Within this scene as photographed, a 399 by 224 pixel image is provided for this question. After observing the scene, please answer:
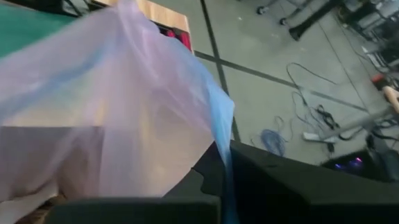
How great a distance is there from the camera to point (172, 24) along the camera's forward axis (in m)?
0.74

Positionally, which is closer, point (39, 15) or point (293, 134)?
point (39, 15)

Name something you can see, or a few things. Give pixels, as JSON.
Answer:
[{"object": "bag", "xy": [217, 131]}]

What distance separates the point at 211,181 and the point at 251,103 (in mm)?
2232

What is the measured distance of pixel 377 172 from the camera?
78.21 inches

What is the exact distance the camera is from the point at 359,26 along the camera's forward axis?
4868 millimetres

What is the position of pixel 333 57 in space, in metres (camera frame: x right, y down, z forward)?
(2.641, -1.068, 4.376)

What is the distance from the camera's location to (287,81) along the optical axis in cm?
290.2

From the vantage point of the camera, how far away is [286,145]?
2257mm

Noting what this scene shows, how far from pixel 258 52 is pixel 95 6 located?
2528 mm

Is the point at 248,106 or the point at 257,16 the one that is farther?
the point at 257,16

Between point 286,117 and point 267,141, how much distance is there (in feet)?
1.79

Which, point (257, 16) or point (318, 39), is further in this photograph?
point (318, 39)

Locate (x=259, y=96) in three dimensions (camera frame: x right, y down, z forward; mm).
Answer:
(641, -162, 2384)

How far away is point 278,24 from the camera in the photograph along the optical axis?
3.66m

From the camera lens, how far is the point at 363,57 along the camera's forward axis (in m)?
5.06

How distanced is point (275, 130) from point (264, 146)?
1.011ft

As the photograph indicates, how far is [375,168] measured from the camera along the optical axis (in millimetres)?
2006
